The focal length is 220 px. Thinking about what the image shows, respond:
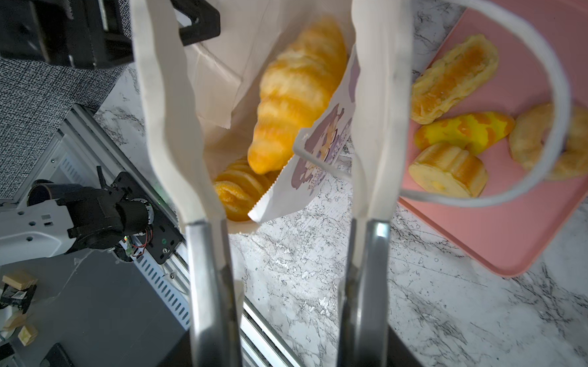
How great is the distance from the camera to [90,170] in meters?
0.50

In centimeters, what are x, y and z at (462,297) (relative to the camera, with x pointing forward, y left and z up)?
(35.5, -25.9, -16.3)

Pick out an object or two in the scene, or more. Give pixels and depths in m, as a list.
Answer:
- ridged orange bun [238,189]: 0.170 m
- glossy golden croissant-shaped fake bread [299,93]: 0.168 m
- flat pink tray [498,237]: 0.343 m

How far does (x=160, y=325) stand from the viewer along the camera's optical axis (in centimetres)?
45.7

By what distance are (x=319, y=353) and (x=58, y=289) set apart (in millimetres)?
588

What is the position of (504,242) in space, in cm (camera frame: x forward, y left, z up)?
(34.1, -31.4, -8.2)

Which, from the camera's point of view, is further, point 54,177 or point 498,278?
point 54,177

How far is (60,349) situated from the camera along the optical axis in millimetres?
500

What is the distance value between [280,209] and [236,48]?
4.99 inches

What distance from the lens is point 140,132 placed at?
0.48 metres

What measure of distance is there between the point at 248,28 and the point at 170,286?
0.47 meters

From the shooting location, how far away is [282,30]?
0.619 ft

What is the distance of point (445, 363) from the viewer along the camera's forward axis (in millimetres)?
359

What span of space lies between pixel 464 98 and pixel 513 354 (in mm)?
364

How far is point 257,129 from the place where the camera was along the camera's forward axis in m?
0.18

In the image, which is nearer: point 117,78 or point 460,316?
point 460,316

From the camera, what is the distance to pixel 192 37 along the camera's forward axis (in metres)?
0.14

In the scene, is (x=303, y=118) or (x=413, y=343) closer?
(x=303, y=118)
